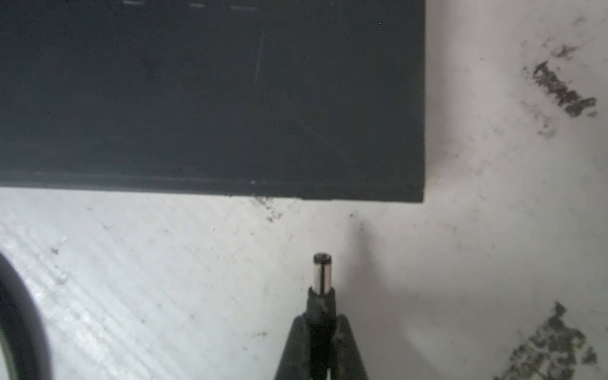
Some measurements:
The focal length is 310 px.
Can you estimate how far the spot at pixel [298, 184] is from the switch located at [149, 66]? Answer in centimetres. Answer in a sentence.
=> A string stretched from the switch located at [149, 66] to the spot at pixel [298, 184] would measure 5 cm.
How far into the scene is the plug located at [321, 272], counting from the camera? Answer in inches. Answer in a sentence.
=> The distance from the camera to the plug located at [321, 272] is 4 in.
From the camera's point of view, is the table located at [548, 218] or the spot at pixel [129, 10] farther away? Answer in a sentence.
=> Given the spot at pixel [129, 10] and the table located at [548, 218], the farther one from the lens is the table located at [548, 218].
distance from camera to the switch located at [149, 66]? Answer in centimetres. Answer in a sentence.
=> The range from the camera to the switch located at [149, 66] is 8 cm.
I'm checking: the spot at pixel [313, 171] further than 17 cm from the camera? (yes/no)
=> No
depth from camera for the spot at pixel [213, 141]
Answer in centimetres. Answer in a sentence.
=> In camera coordinates, the spot at pixel [213, 141] has a depth of 8 cm.
